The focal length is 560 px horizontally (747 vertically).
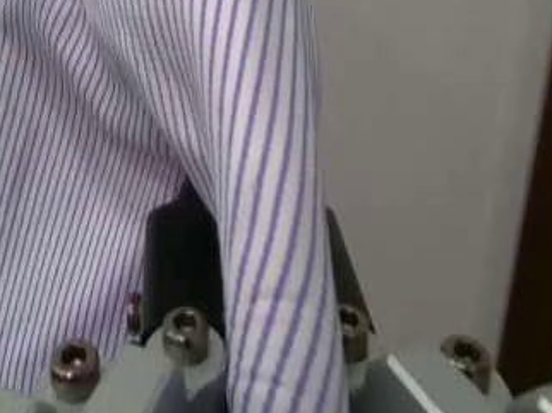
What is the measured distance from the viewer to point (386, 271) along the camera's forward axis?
23.23 inches

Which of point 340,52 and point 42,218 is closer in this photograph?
point 42,218

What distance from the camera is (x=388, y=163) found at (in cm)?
56.6

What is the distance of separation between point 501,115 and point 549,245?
11.1cm

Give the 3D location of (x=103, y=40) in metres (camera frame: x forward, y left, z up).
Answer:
(0.137, 0.044, 0.032)

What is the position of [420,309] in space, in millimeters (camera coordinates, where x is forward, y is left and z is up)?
(602, -144, -78)

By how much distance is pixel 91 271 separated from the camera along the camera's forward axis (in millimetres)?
148

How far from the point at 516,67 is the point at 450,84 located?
0.195 feet

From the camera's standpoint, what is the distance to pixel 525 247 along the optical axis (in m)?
0.60

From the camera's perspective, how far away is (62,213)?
0.496 feet

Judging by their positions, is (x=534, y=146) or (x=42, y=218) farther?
(x=534, y=146)

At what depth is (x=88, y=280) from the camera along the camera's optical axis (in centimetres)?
14.7

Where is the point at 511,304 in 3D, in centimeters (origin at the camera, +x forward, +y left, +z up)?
(61.6, -23.5, -7.4)

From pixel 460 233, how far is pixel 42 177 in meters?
0.50

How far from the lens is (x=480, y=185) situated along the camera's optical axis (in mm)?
579

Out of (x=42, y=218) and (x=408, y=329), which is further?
(x=408, y=329)

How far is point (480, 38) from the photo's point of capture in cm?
54.5

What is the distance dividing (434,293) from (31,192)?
507 millimetres

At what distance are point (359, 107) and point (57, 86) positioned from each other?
1.398ft

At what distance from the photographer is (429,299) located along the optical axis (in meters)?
0.60

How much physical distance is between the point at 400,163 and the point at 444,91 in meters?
0.06
